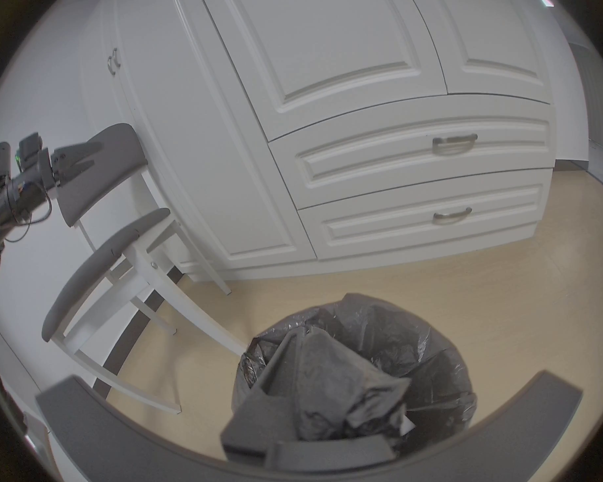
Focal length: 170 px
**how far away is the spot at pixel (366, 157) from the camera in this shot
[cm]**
~32.5 centimetres

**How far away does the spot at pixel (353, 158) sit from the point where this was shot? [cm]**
~33.3 centimetres

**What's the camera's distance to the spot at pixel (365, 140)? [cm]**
~30.4 centimetres

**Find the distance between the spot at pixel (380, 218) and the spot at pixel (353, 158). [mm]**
~168 millimetres

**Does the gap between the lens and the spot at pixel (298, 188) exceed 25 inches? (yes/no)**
no

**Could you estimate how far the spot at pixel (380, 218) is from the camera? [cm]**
~40.9 centimetres

